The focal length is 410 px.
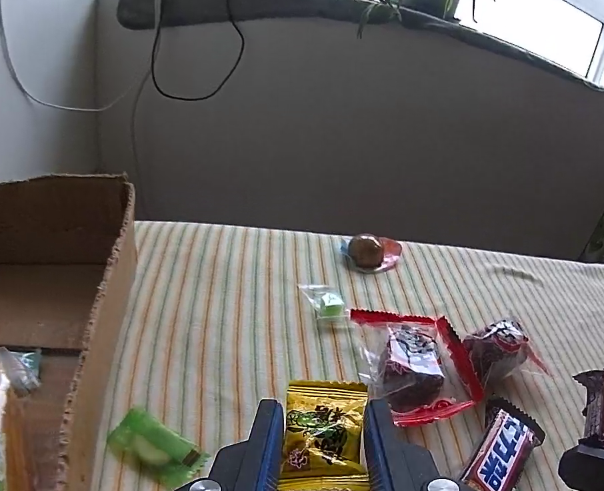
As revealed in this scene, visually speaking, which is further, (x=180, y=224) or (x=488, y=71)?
(x=488, y=71)

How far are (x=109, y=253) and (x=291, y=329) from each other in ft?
0.437

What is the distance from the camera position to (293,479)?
0.103 meters

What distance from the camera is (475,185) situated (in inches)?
29.47

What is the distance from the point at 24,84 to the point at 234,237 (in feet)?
1.139

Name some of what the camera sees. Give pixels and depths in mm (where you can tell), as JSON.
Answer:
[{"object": "cardboard box", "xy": [102, 323]}, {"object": "striped tablecloth", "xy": [225, 290], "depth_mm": 258}, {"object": "yellow candy packet", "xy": [323, 445], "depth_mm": 110}]

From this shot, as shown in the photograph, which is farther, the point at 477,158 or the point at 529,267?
the point at 477,158

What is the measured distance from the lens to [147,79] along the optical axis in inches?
23.27

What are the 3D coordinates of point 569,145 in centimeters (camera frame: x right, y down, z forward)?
(54.6, -23.0, 70.5)

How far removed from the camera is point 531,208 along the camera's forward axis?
793 millimetres

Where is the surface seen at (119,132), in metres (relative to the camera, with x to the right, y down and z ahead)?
(-0.310, -0.201, 0.634)

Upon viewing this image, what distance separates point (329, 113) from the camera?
653mm

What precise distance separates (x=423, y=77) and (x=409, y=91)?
36 mm

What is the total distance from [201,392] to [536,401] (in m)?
0.203

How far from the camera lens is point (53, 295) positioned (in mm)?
226

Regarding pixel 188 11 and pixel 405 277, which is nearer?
pixel 405 277

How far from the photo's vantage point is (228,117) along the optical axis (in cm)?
64.4

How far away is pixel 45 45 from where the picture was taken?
40.4cm
